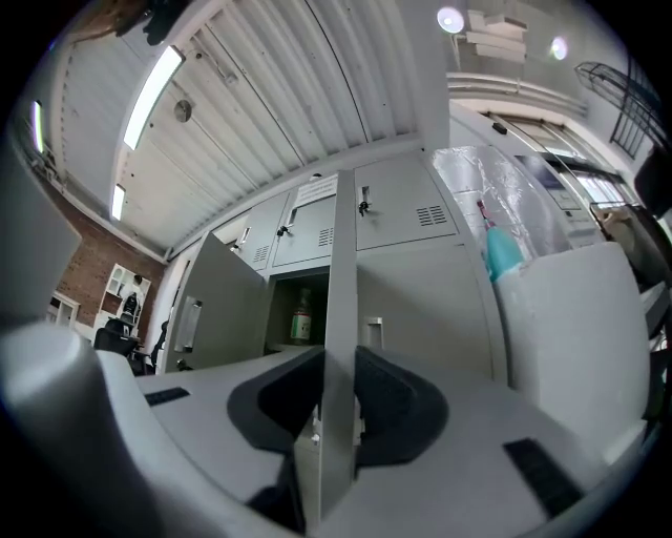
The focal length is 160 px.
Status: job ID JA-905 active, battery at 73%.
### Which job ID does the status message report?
The job ID is JA-905.

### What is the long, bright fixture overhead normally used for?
It is used to light up the room.

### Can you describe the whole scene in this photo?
A wide fisheye view looks up at a bank of light grey lockers, with one lower door open and a bottle inside. Dark gripper fingers are in the foreground, and a teal object with a red top and some clear plastic wrapping are on the right. Above is a white ribbed ceiling with bright lights, and a brick wall and white shelves are visible on the far left.

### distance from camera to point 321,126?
118.8 cm

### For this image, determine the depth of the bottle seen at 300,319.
50.0 cm

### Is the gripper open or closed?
It is open.

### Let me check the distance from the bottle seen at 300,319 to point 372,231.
35.3 cm

